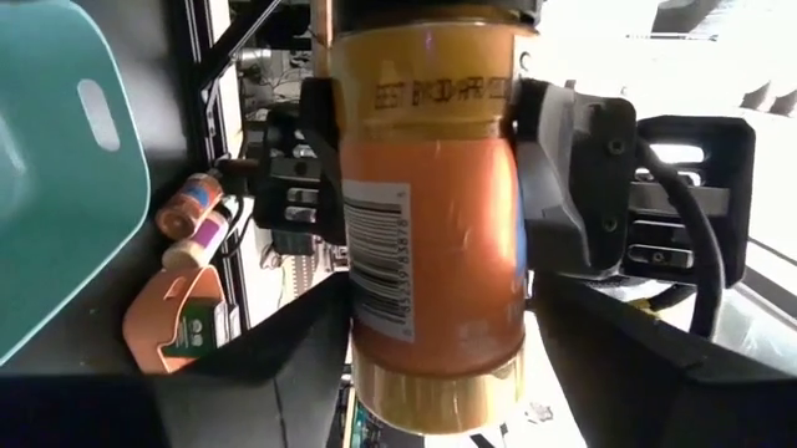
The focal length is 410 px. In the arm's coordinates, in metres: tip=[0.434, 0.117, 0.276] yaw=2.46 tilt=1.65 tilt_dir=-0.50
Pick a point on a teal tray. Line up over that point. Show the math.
Teal tray: at (72, 167)
Where the gripper would land: (436, 291)
Error right in the picture ~ -0.203 m
Error up in the picture ~ -0.024 m (measured parallel to the ground, though from here the point appears above the landing spot)
Picture right, in the arm's axes = (cos(yaw), sin(yaw)) = (cos(2.46), sin(2.46)) = (-0.777, 0.630)
Picture up, in the arm's axes = (-sin(yaw), cos(yaw)) = (-0.630, -0.777)
Move = error right * picture right + error up * picture up = -0.203 * (-0.777, 0.630) + (-0.024) * (-0.630, -0.777) = (0.173, -0.109) m
New position = tip + move = (0.434, 0.117) + (0.173, -0.109) = (0.607, 0.008) m
Length of the move = sqrt(0.173**2 + (-0.109)**2) = 0.204 m
Lined up already (within 0.02 m)? 0.204 >= 0.02, so no
